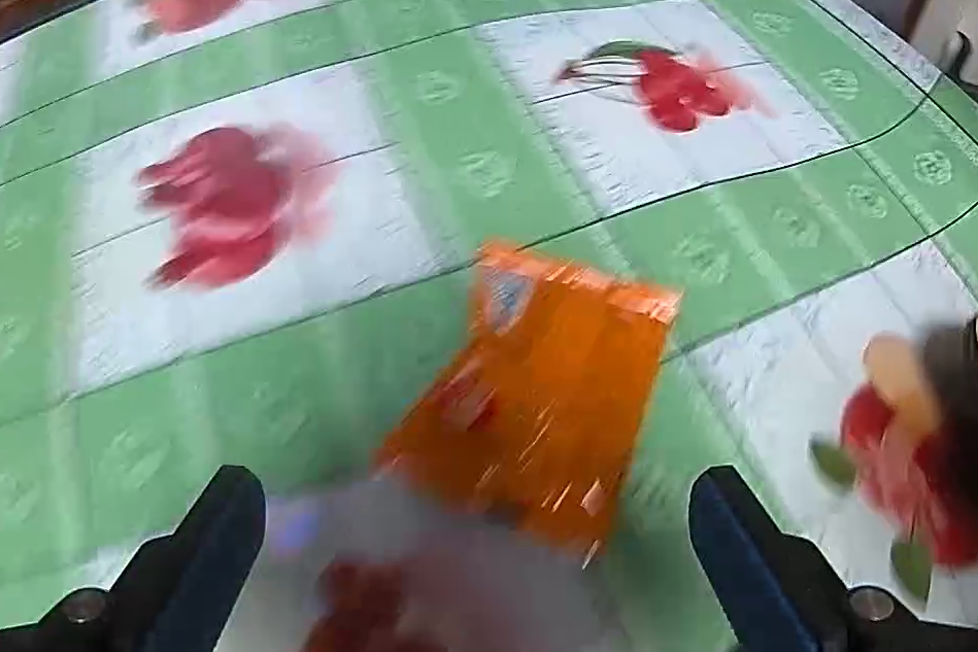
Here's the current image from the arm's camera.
1. Can you estimate how wide the orange packet near (526, 427) actually is? Answer in metres. Use a full sentence.
For the orange packet near (526, 427), the width is 0.055 metres.
2. How far from the camera would you say the orange packet near (526, 427) is? Answer in metres. Use a full sentence.
From where the picture was taken, the orange packet near (526, 427) is about 0.168 metres away.
